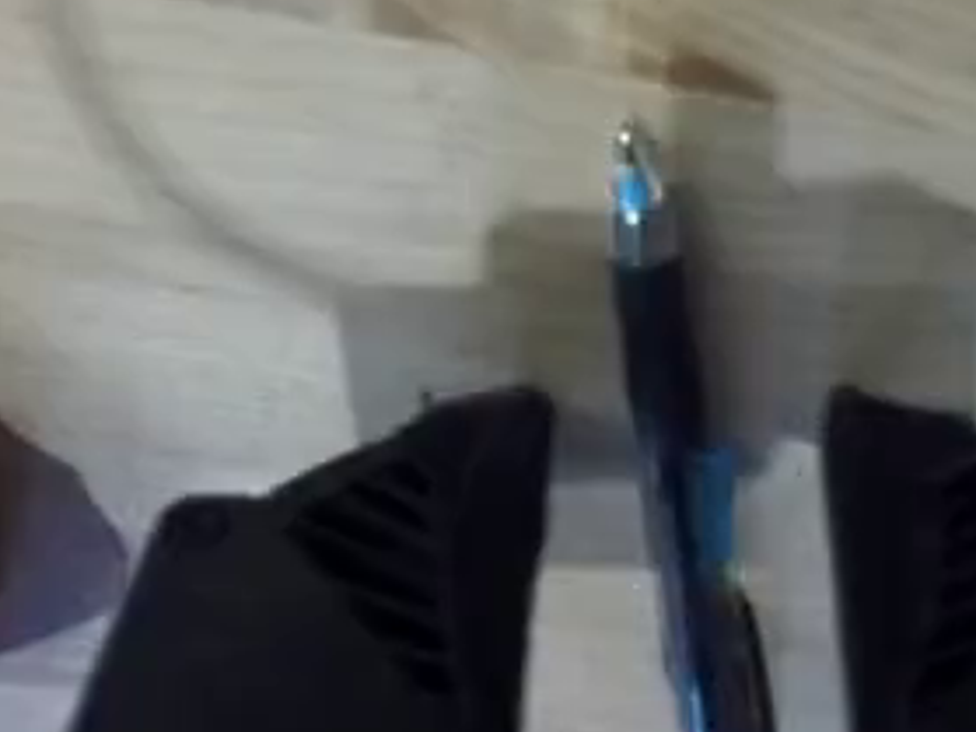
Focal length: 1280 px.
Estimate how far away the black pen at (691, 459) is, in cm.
20.6
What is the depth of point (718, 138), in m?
0.182
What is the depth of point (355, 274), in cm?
19.3
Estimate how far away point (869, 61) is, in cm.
17.6
